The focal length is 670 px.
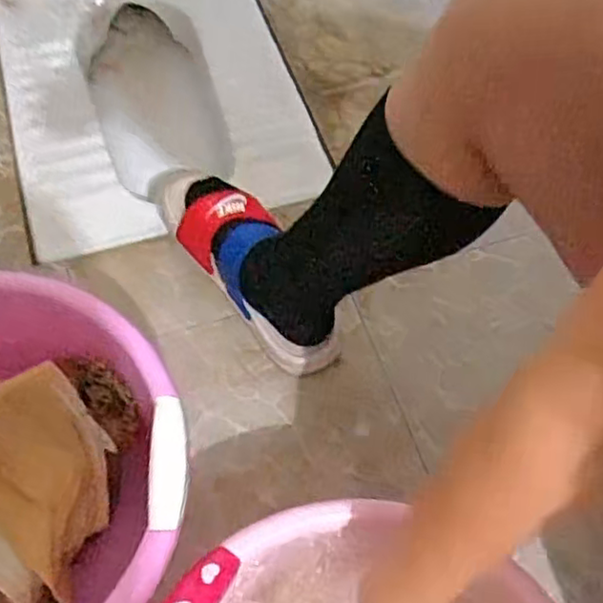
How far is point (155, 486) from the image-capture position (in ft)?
1.630

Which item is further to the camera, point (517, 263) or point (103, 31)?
point (103, 31)

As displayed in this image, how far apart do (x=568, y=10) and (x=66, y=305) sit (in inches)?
17.16

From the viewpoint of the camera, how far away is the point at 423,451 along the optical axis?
26.25 inches

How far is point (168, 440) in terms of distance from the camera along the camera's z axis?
0.512m

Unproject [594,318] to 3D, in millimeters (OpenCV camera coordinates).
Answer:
(136, 8, 307)

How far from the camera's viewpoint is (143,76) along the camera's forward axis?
999 mm

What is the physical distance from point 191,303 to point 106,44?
0.501 metres

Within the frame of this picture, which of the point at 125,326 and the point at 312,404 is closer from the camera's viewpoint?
the point at 125,326

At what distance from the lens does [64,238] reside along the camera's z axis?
0.775 metres

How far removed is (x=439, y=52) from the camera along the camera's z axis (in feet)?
1.394

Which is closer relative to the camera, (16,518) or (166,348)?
(16,518)

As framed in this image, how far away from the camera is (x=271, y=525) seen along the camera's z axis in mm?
505

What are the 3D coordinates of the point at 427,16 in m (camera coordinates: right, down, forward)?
(0.185, -0.418, 0.971)

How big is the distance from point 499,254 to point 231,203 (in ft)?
1.032

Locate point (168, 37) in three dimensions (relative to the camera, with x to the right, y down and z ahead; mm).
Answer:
(-197, -391, 983)

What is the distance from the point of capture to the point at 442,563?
450 mm

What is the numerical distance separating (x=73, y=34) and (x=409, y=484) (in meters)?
0.753

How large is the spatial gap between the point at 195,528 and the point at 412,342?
0.295m

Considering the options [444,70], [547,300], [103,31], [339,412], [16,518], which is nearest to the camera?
[444,70]

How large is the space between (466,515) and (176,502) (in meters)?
0.209

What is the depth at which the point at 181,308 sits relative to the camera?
0.731m

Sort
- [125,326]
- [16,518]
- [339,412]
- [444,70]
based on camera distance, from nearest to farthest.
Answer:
[444,70] < [16,518] < [125,326] < [339,412]
